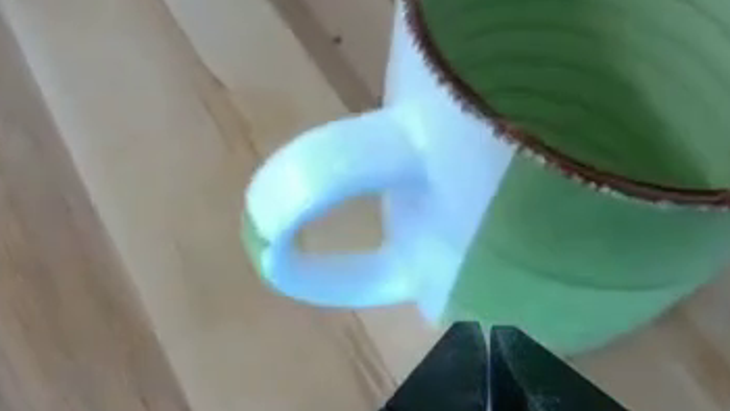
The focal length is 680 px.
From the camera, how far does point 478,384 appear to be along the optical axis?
8.2 centimetres

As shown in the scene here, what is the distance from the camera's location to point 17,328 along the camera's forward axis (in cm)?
18.8

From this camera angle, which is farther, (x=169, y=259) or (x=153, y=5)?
(x=153, y=5)

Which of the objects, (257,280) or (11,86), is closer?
(257,280)

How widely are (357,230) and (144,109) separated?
0.084 meters

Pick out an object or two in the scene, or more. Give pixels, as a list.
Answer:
- green cup (624, 92)

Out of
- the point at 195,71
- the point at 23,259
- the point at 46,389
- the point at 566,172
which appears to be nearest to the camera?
the point at 566,172

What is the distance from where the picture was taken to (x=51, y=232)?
205 mm

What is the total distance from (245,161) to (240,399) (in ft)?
0.262

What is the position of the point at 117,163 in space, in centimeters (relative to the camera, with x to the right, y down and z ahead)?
(-7.7, -1.3, 22.2)

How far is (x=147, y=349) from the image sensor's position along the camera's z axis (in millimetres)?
187

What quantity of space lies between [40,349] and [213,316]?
0.044m

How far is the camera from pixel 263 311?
0.196m

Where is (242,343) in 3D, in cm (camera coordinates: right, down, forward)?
(-3.3, 3.8, 19.0)

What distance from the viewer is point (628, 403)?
188mm

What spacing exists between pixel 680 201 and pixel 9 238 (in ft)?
0.596

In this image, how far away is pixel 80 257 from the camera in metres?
0.201

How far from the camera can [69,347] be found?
18.6 centimetres
